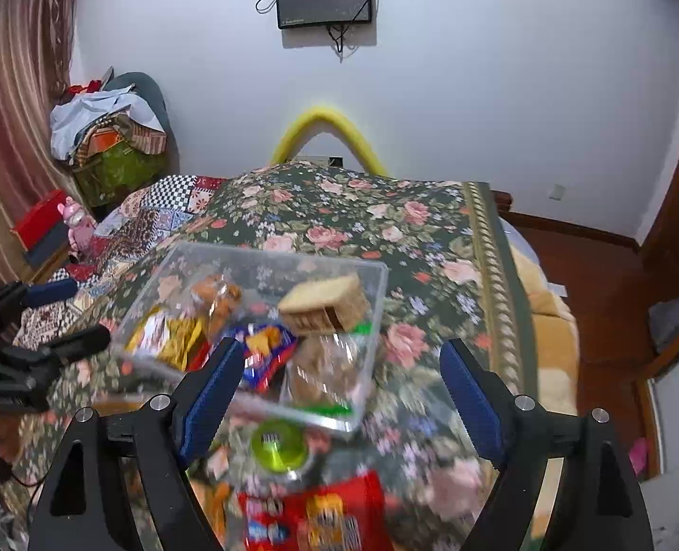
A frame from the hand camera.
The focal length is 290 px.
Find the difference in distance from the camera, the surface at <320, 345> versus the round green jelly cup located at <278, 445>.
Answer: 5.6 cm
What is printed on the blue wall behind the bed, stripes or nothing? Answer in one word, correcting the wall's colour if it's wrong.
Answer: White
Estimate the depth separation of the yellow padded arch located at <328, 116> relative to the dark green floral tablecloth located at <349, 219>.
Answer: 69.7 cm
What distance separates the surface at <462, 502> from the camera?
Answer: 17.3 cm
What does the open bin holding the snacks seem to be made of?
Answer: It seems to be made of clear plastic.
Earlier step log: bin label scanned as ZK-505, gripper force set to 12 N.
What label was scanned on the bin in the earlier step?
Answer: The bin label was scanned as ZK-505.
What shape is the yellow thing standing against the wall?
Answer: It is a curved arch, like an upside-down U.
